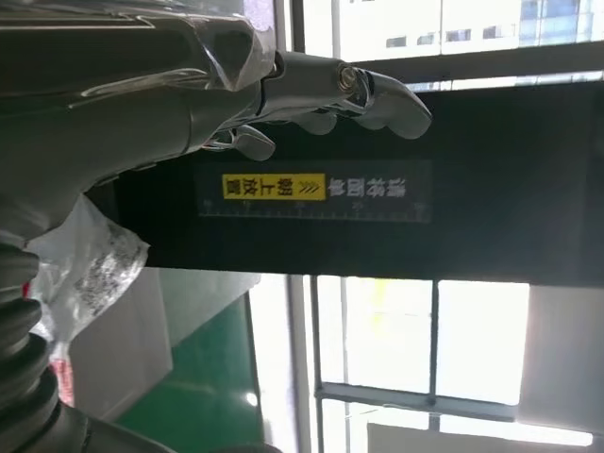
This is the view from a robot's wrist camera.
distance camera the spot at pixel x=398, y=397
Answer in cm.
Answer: The camera is 277.8 cm from the spot at pixel x=398, y=397.
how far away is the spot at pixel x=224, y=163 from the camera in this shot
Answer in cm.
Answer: 36.0 cm, roughly.
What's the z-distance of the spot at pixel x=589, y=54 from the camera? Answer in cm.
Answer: It's roughly 193.9 cm from the lens.
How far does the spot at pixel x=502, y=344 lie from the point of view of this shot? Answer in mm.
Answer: Roughly 2485 mm.
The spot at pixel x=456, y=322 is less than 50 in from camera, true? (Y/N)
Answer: N
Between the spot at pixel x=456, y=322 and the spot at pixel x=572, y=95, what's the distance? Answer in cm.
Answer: It's about 253.6 cm.
